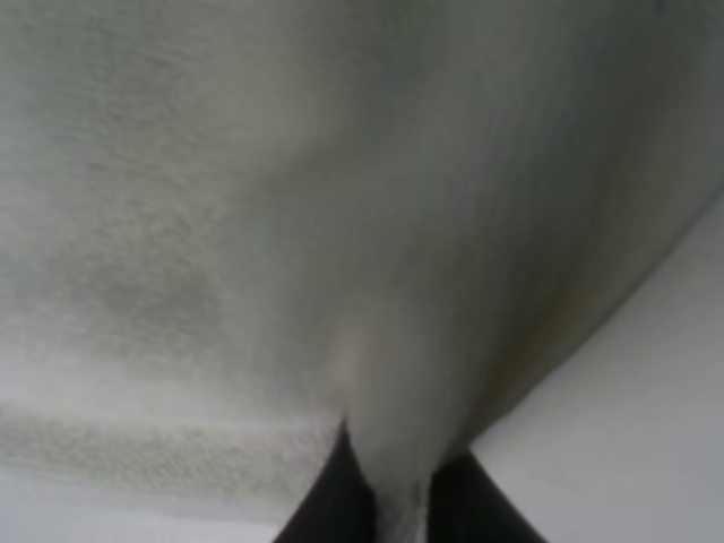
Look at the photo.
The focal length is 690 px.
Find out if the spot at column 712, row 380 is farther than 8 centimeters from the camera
Yep.
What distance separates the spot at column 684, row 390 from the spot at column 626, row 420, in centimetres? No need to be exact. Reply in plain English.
distance from the spot at column 684, row 390 to the spot at column 626, row 420 is roughly 1 centimeter
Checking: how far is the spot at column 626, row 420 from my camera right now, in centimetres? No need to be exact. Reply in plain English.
Measured from the camera, the spot at column 626, row 420 is 11 centimeters away.
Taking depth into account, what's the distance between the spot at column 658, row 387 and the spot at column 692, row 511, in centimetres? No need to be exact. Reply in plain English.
The Euclidean distance from the spot at column 658, row 387 to the spot at column 692, row 511 measures 3 centimeters.
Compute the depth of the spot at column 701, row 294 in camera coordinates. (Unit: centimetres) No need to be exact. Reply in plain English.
The camera sees the spot at column 701, row 294 at a depth of 10 centimeters.
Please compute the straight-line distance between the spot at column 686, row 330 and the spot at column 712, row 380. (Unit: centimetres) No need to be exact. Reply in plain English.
The distance of the spot at column 686, row 330 from the spot at column 712, row 380 is about 1 centimeter.
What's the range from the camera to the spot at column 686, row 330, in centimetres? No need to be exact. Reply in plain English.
The spot at column 686, row 330 sits 10 centimeters from the camera.
